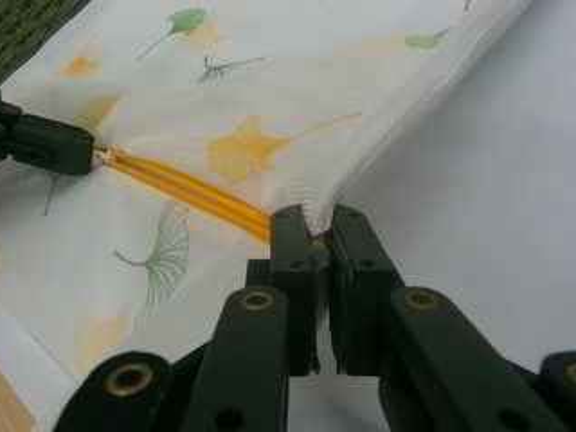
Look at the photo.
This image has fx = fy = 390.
nearer the camera, the point at column 27, row 207 or the point at column 384, row 47:
The point at column 384, row 47.
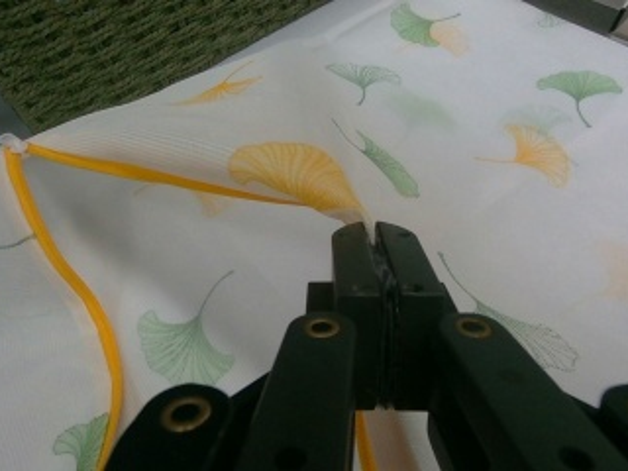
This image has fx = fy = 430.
nearer the camera, the point at column 452, row 417 or the point at column 191, row 252:
The point at column 452, row 417.
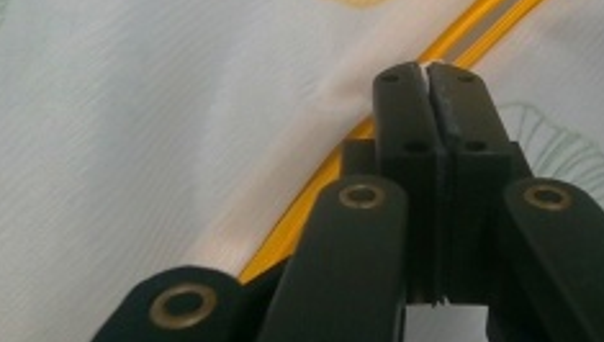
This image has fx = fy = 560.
nearer the camera, the point at column 463, row 111 or the point at column 196, row 142:
The point at column 463, row 111.
